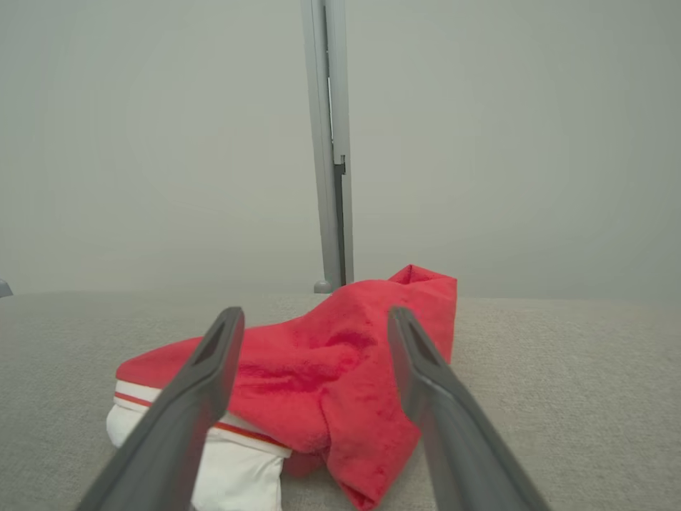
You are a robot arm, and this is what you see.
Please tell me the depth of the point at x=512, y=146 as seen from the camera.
632 mm

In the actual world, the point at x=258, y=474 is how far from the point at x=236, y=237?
656 mm

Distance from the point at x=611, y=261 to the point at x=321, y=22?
662 mm

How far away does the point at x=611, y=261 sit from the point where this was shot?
670 mm

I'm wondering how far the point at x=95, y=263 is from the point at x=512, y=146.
963 mm

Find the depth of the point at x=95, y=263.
850 mm

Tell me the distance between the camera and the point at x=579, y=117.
602 mm

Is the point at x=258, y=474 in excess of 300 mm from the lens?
no

